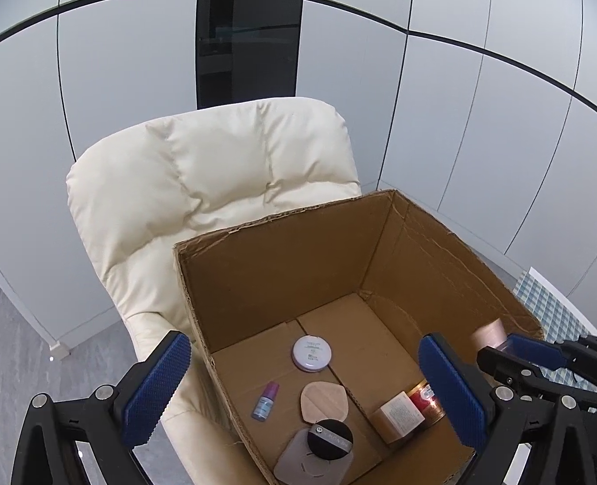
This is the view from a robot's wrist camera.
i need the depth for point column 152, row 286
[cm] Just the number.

31.9

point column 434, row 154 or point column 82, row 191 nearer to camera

point column 82, row 191

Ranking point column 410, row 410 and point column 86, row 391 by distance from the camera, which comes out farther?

point column 86, row 391

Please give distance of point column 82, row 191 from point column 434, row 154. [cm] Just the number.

135.0

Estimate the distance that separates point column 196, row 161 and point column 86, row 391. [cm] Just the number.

86.3

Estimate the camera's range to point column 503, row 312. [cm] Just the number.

24.7

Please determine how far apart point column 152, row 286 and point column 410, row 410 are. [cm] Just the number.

36.8

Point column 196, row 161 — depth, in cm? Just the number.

37.6

